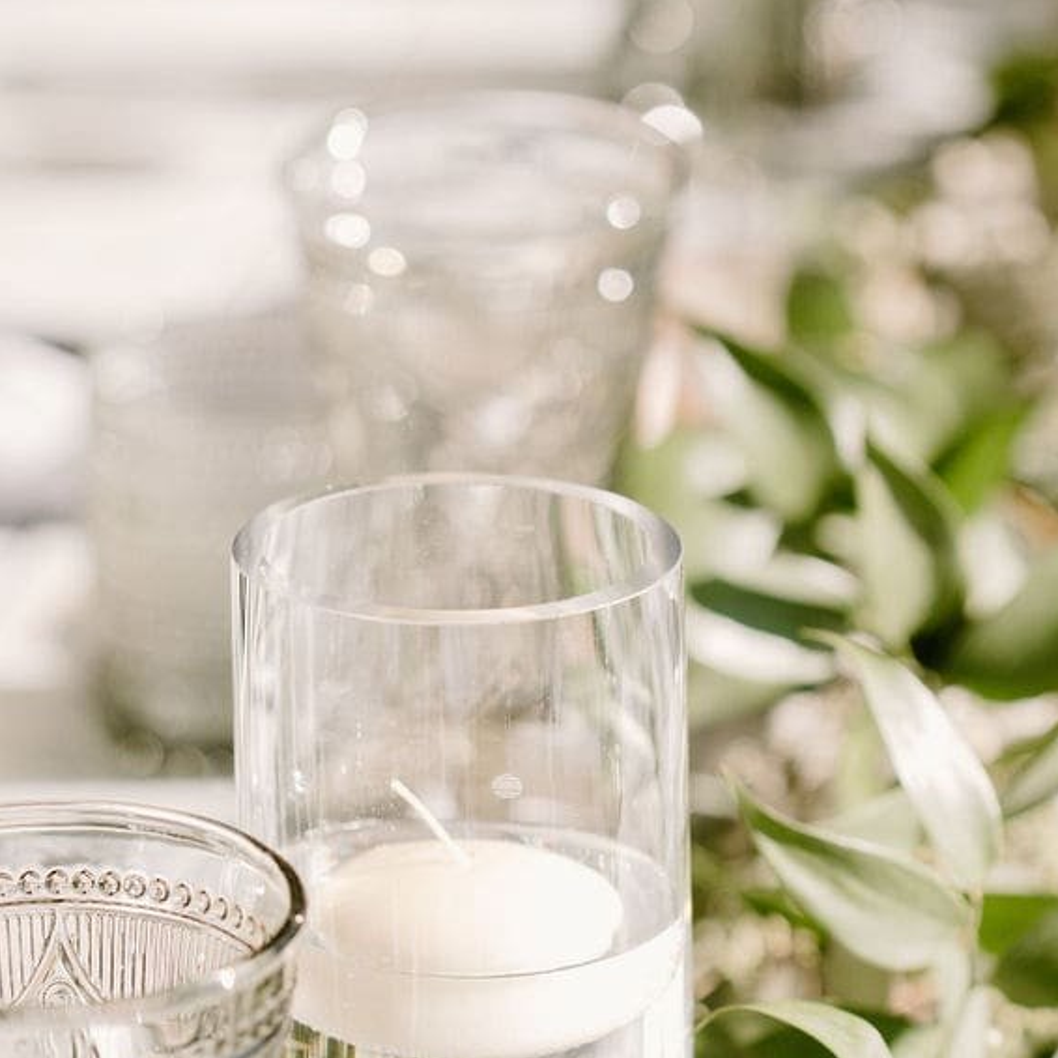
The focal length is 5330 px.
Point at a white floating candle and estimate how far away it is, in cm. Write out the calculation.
Location: (471, 950)
Edge pixels: (303, 948), (679, 956)
Size in pixels = √((679 - 303)² + (956 - 948)²) = 376 px
True size ≈ 6.4 cm
Depth = focal length · true size / size in pixels = 5330 · 6.4 / 376 = 90.7 cm
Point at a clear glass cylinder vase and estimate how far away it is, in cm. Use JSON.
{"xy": [460, 1010], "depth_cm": 90.4}
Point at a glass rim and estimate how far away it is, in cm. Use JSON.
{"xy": [60, 825], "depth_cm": 90.7}
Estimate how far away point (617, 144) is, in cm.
124.6
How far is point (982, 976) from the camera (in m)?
1.003
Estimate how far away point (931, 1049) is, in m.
1.001
